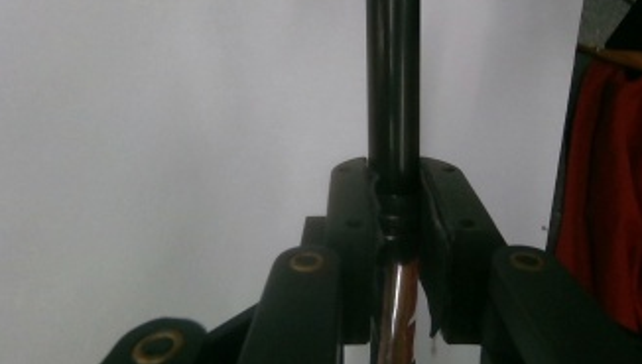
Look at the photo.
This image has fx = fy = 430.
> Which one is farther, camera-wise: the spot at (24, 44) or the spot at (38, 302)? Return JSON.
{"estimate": "spot at (24, 44)"}
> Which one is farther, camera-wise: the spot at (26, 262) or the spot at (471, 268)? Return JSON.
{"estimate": "spot at (26, 262)"}
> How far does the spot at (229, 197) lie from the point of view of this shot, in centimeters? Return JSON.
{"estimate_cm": 18.4}
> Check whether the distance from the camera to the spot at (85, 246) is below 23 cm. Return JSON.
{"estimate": true}
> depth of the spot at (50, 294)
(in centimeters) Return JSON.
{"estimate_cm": 16.9}
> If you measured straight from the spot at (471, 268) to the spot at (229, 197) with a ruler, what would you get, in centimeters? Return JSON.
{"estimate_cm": 13.2}
